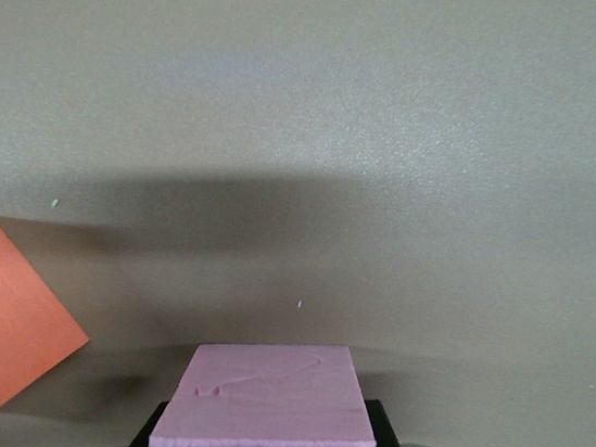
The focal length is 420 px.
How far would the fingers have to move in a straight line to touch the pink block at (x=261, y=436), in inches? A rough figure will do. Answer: about 2 in
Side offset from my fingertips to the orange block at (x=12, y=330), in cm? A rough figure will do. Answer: left: 9 cm
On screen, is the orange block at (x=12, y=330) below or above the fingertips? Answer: above
